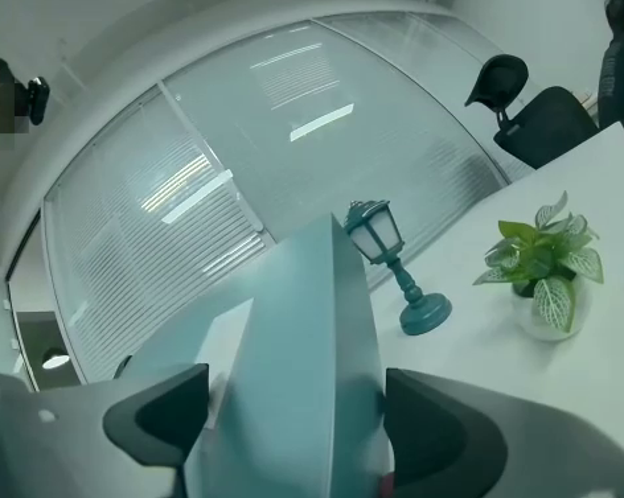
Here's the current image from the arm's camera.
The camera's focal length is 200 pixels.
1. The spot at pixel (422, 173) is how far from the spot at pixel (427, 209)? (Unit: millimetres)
about 150 millimeters
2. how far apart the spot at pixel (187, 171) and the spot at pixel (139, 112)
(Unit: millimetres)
about 661 millimeters
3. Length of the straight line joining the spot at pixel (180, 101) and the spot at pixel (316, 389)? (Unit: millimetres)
about 1273 millimeters
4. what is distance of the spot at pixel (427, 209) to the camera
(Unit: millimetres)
about 694 millimeters
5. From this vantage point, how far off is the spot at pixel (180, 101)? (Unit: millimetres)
about 781 millimeters
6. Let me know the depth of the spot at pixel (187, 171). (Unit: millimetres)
about 702 millimeters
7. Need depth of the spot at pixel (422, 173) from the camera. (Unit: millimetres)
about 724 millimeters
